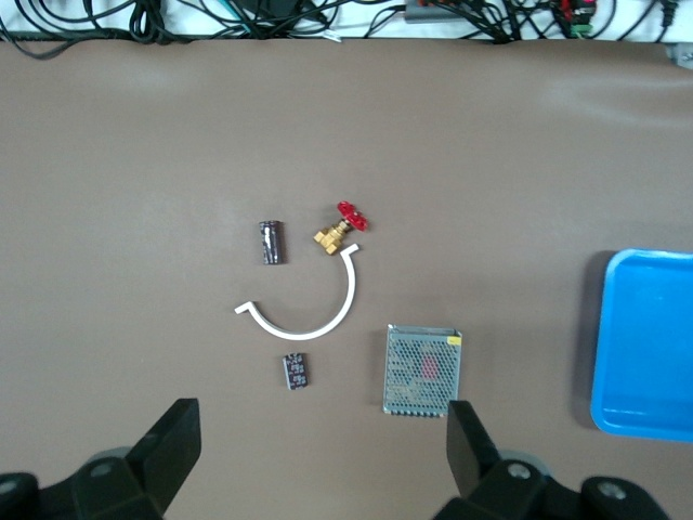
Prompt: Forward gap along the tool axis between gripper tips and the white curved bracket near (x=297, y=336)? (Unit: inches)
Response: approx. 17.0 inches

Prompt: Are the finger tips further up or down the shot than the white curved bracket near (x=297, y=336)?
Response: down

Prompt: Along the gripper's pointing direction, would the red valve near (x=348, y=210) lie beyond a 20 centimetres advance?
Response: yes

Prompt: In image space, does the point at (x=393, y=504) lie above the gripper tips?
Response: no

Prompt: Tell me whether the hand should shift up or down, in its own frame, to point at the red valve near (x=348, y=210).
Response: up

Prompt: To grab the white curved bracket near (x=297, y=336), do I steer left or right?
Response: left

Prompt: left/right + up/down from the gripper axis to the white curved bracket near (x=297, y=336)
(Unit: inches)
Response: 2.6 inches to the left, 3.1 inches down

